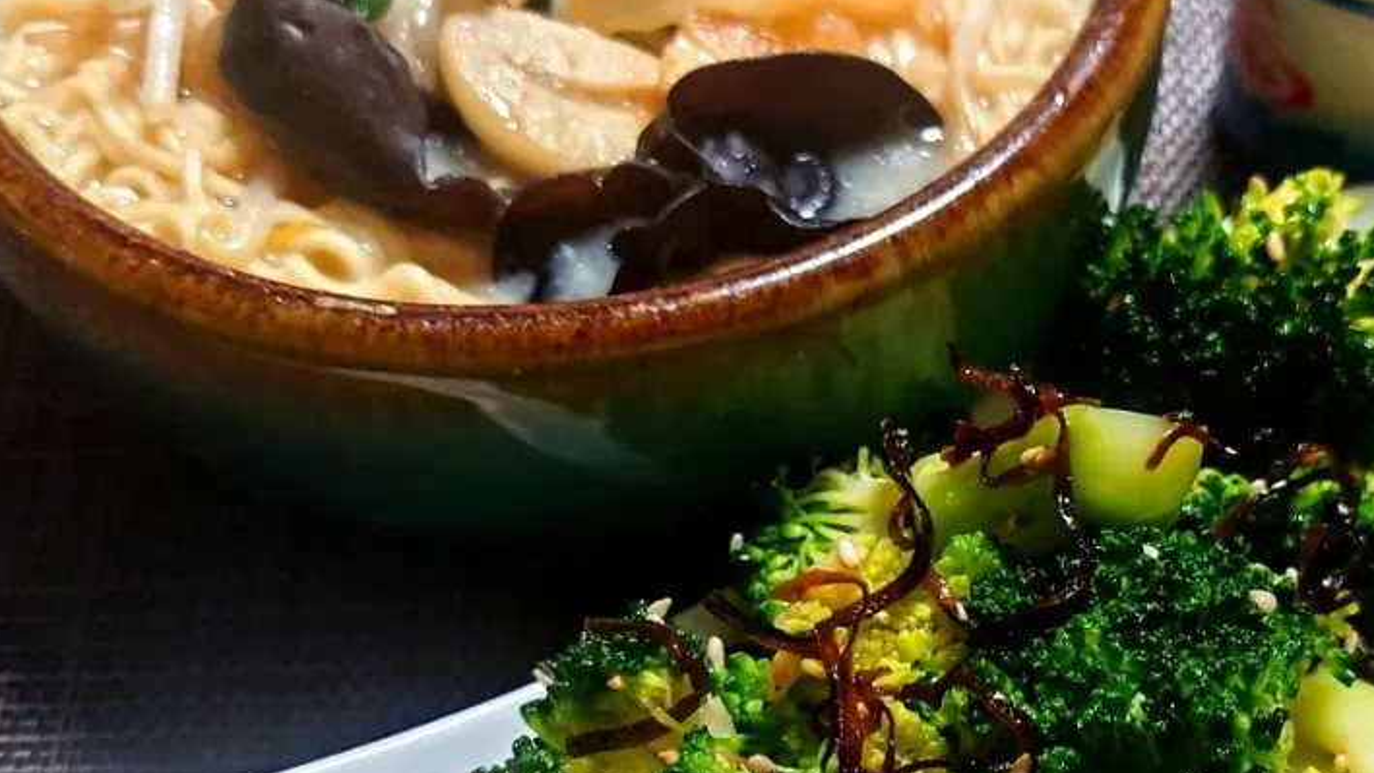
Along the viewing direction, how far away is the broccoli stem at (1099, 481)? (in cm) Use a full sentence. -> Measured from the camera, the broccoli stem at (1099, 481) is 30 cm away.
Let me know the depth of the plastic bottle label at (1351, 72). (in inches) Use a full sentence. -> The distance from the camera to the plastic bottle label at (1351, 72) is 14 in.
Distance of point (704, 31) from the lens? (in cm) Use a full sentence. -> In camera coordinates, point (704, 31) has a depth of 33 cm.
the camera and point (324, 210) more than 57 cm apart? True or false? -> False
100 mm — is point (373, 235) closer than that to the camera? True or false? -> False
